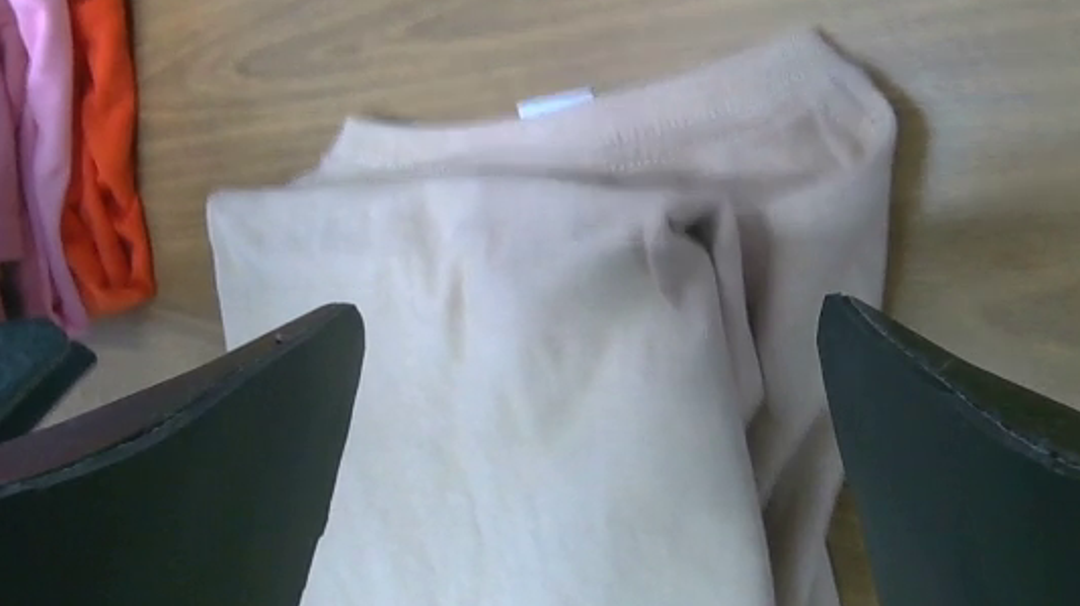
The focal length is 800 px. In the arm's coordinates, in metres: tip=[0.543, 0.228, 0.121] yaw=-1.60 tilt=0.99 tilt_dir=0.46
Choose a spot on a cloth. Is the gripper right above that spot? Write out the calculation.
Cloth: pixel (106, 230)
Spot straight below the gripper: (771, 275)
Gap right in the image ≈ -0.347 m
Gap up in the image ≈ 0.004 m
Image right, in the arm's axes = (cos(yaw), sin(yaw)) = (cos(-1.60), sin(-1.60)) = (-0.029, -1.000)
Image up, in the arm's axes = (-sin(yaw), cos(yaw)) = (1.000, -0.029)
Move = gap right × image right + gap up × image up = -0.347 × (-0.029, -1.000) + 0.004 × (1.000, -0.029) = (0.014, 0.347) m
Goal = tip + move = (0.543, 0.228) + (0.014, 0.347) = (0.557, 0.575) m
Length of the move = √(0.014² + 0.347²) = 0.347 m
Lined up (within 0.02 m)? 0.347 ≥ 0.02, so no
